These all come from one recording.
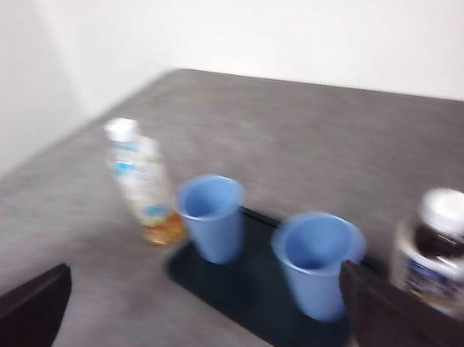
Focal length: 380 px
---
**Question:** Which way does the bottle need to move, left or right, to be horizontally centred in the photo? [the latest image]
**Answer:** right

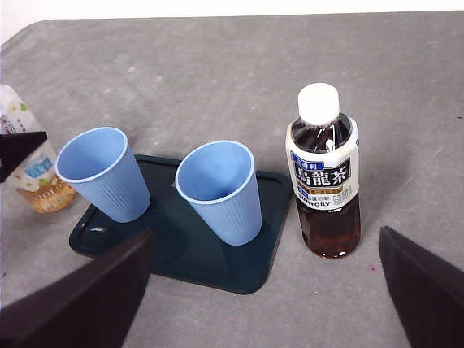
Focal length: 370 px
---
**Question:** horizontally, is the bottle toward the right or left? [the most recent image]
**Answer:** right

